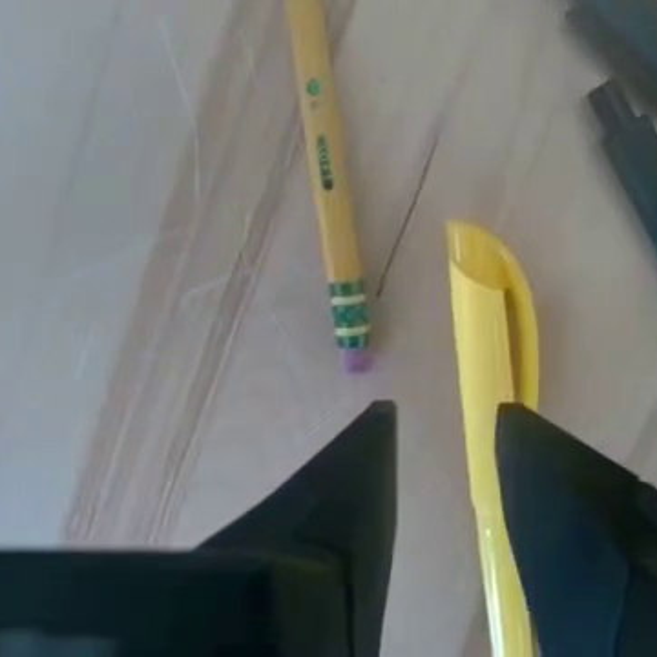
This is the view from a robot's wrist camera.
Q: If you stuck a marker halfway between the yellow pencil at (323, 166) and the yellow pen at (488, 347), which side of the marker would the yellow pen at (488, 347) be on, left or right?
A: right
Q: Sharing only one half of the picture, right or left, which half would mostly show the yellow pen at (488, 347)?
A: right
